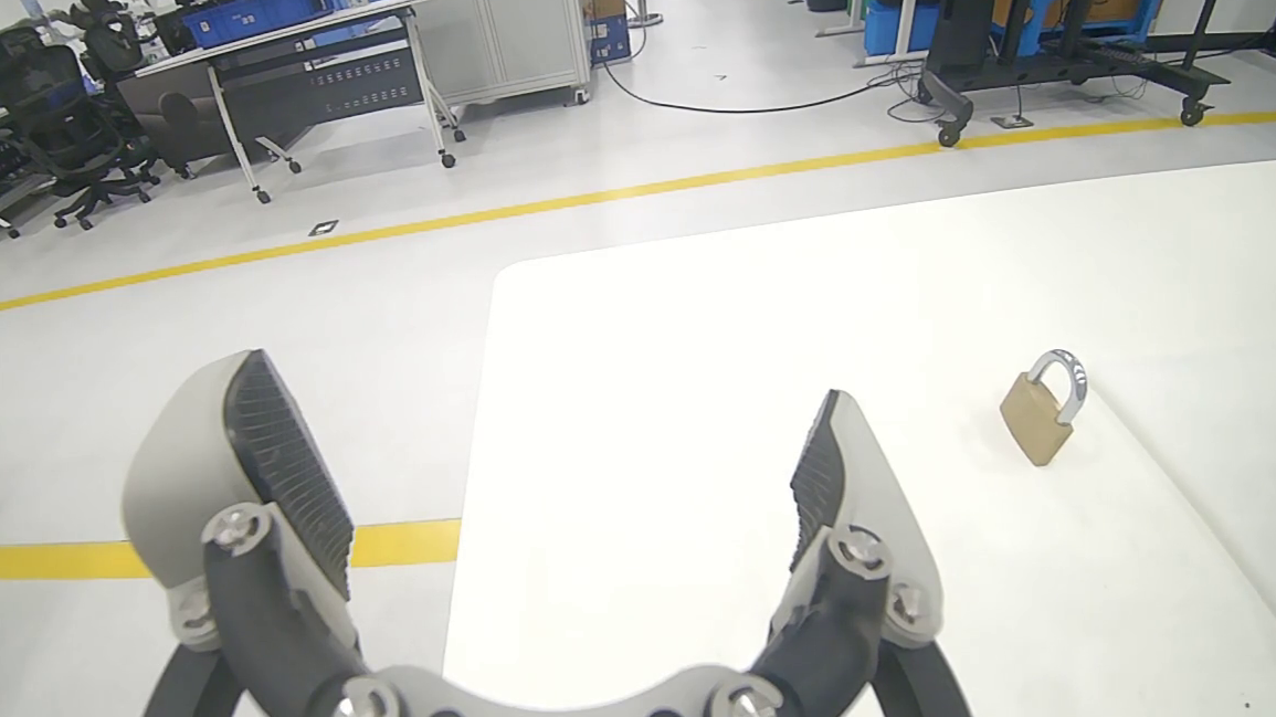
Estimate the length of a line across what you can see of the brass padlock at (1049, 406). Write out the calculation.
Actual size ≈ 3.8 cm
Endpoints: (1015, 380), (1070, 422)
Apparent size = sqrt((1070 - 1015)^2 + (422 - 380)^2) = 69 px
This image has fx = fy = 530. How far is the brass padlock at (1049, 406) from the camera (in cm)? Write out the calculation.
Depth = focal length * actual size / apparent size = 530 * 3.8 / 69 = 29.2 cm
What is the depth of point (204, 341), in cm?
187.1
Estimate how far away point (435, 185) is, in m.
2.54
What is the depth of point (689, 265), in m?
0.48
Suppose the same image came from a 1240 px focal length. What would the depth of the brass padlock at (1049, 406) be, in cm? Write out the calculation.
Depth = focal length * actual size / apparent size = 1240 * 3.8 / 69 = 68.3 cm
